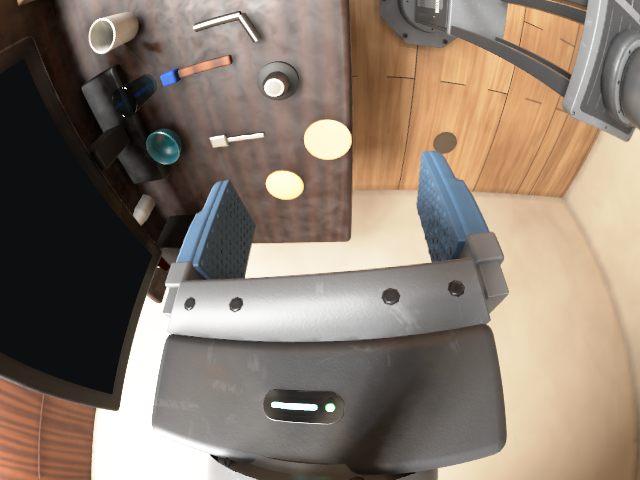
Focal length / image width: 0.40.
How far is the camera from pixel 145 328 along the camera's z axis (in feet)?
3.395

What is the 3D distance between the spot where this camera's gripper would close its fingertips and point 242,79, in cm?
37.6

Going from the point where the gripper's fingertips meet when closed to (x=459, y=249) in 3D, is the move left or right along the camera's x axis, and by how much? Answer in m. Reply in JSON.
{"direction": "right", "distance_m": 0.044}

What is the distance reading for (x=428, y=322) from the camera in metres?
0.055

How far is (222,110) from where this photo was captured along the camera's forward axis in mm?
415

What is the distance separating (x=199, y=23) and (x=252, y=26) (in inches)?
3.55

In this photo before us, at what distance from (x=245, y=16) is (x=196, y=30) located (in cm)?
8.5

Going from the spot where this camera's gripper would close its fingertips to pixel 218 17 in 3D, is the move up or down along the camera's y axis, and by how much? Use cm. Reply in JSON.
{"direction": "up", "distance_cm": 31.8}

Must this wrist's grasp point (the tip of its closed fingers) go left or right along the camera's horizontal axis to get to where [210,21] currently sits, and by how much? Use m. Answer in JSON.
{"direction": "left", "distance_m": 0.174}

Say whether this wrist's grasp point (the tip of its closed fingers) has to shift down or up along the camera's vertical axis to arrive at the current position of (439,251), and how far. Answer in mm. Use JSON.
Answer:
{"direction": "down", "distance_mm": 30}

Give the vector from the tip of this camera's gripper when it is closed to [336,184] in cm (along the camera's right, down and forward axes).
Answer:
(3.3, -10.1, 43.6)

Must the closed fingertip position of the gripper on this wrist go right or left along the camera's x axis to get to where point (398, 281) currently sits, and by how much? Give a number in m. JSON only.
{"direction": "right", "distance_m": 0.017}

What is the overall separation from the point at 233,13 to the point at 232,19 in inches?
0.41

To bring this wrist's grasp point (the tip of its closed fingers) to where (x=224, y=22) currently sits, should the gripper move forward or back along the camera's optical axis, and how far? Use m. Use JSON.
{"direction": "forward", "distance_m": 0.142}

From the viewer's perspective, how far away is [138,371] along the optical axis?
0.895 metres

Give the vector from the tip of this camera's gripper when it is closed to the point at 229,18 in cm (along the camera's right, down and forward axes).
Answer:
(-14.2, -31.2, 13.6)

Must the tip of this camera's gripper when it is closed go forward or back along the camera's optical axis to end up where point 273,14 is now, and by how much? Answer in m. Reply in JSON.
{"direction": "forward", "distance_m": 0.148}

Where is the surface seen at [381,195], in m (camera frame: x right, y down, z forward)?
(0.362, -0.262, 1.451)

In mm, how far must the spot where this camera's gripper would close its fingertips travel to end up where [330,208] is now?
503

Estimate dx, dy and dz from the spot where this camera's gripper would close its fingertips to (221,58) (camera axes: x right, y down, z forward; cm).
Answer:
(-16.6, -27.4, 19.3)
